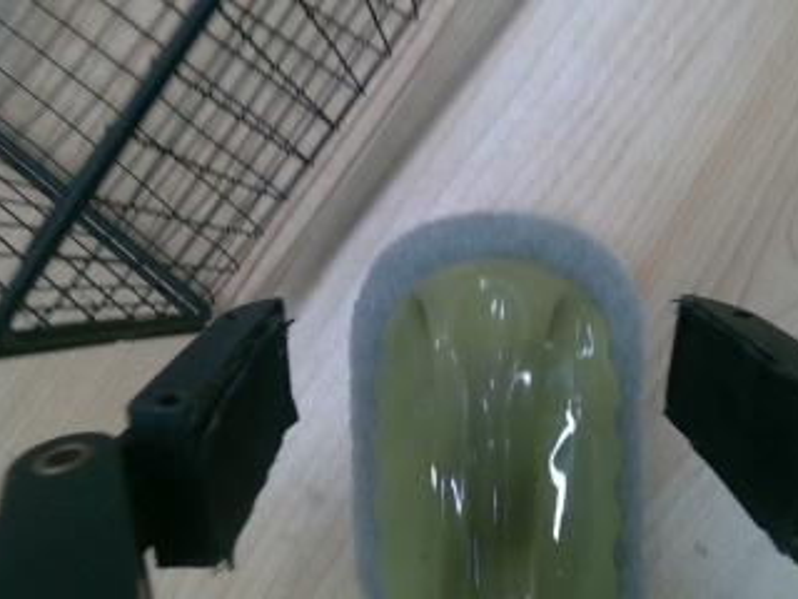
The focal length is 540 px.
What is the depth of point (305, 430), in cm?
17.5
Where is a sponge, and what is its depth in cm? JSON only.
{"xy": [499, 355], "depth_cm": 12.0}
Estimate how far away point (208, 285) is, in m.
0.179
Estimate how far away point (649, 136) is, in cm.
15.6
